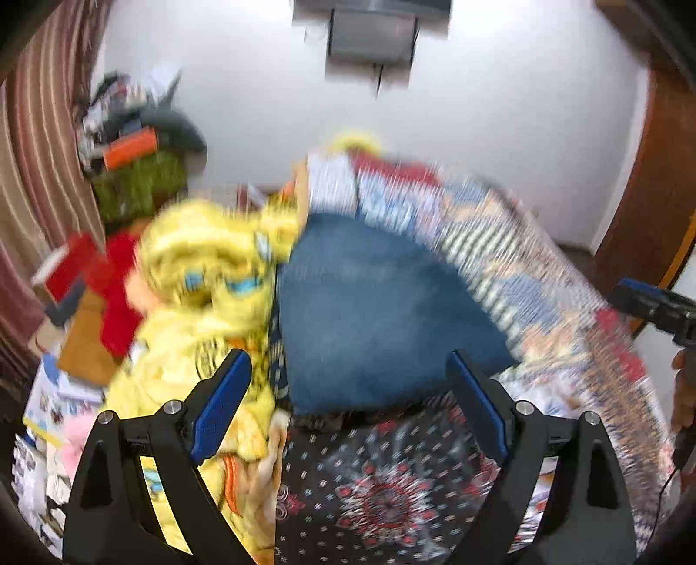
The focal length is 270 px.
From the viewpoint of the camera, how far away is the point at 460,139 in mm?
1248

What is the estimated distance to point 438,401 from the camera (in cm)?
28.9

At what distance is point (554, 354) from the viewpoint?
1.002 feet

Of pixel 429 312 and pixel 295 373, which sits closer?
pixel 295 373

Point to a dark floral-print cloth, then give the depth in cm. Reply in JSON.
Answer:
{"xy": [392, 487], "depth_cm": 21.1}

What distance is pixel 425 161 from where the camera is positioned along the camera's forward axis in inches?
53.21

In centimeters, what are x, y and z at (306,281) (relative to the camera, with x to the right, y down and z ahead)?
(-4.6, 0.2, 29.2)

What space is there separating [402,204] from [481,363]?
1.431 feet

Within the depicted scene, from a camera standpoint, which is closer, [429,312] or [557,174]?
[429,312]

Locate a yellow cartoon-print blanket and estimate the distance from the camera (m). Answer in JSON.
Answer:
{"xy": [196, 296], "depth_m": 0.346}

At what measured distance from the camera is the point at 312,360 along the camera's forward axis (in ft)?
0.801

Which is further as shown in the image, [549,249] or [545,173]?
[545,173]

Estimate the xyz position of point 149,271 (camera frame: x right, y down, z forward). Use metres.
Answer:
(-0.306, -0.013, 0.329)

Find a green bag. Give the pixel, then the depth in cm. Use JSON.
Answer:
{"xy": [139, 183], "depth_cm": 91.2}

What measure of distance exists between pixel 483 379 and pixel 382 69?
1428 millimetres

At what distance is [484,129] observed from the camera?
1186mm

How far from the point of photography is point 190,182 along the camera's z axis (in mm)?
1397

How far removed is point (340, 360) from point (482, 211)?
535 millimetres

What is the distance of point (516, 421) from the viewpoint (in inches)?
2.44

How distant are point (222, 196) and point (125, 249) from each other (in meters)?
0.535

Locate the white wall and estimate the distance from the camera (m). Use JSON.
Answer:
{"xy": [479, 109], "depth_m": 1.108}
